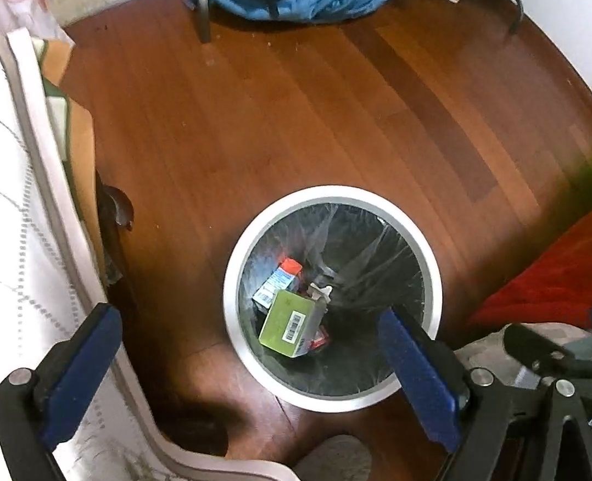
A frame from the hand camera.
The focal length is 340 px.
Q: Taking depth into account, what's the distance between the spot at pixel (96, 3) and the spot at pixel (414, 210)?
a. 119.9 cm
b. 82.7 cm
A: a
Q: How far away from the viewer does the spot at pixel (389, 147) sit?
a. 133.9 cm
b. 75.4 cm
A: b
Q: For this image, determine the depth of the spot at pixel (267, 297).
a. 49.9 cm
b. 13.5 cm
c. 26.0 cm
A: a
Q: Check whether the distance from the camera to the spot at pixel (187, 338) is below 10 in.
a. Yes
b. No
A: b
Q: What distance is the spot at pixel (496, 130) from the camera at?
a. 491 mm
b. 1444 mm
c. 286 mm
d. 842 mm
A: d
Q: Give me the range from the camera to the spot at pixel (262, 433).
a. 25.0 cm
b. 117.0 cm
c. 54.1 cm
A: c
